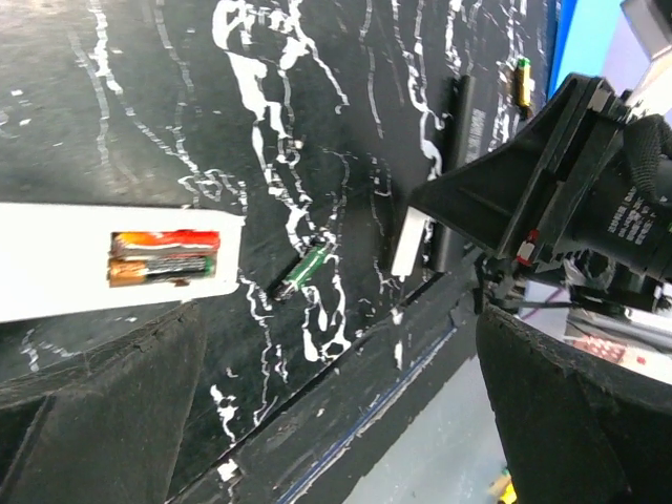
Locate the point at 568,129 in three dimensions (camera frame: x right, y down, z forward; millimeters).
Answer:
(114, -60, 218)

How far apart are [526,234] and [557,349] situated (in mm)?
152

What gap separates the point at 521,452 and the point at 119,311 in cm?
16.0

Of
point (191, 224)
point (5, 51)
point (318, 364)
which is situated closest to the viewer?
point (5, 51)

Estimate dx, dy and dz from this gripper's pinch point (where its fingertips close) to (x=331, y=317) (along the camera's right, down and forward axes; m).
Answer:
(-0.004, 0.023, 0.145)

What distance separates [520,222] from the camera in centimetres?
23.7

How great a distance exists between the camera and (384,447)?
0.384 meters

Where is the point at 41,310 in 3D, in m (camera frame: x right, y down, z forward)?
(-0.097, 0.019, 0.150)

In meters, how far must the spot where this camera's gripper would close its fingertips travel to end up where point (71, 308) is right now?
0.092

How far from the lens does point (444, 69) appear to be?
0.329m

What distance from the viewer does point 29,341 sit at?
0.168m

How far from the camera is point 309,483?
0.314 m

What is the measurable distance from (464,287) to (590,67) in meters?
0.333

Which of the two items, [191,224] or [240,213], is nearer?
[191,224]

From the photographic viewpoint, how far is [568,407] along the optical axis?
8.5 cm

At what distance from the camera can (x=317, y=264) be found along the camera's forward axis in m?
0.262

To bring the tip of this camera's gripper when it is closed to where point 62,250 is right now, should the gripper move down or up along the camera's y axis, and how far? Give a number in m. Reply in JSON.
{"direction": "up", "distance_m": 0.020}

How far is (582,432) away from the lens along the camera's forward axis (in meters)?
0.080

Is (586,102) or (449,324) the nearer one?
(586,102)

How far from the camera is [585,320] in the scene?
0.766 metres

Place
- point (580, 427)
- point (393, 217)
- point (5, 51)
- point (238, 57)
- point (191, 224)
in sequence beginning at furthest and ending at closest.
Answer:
1. point (393, 217)
2. point (238, 57)
3. point (191, 224)
4. point (5, 51)
5. point (580, 427)

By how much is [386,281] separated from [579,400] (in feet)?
0.824

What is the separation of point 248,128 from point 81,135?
2.92 inches

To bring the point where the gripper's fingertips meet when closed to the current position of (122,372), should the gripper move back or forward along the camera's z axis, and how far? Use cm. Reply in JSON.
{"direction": "back", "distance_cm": 5.3}

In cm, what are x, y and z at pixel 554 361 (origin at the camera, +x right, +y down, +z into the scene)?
(4.6, 2.3, 9.4)

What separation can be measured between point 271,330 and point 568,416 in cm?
19.1
